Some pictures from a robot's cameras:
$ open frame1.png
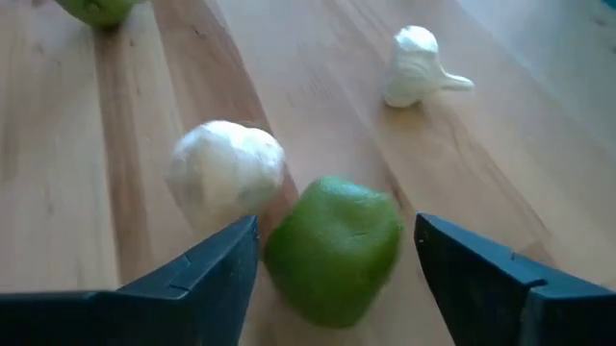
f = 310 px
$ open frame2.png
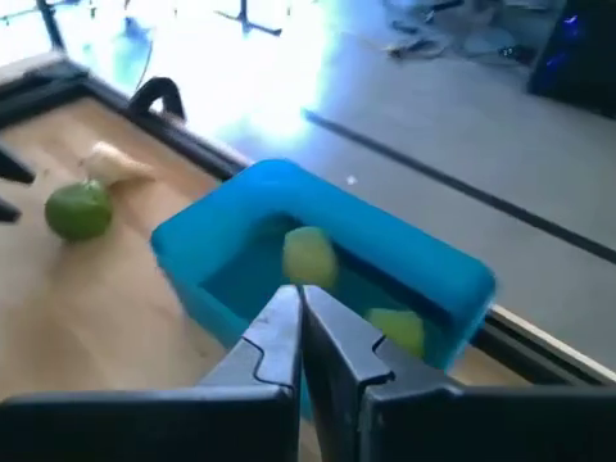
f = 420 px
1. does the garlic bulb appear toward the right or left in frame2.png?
left
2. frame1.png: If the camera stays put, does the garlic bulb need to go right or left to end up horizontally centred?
left
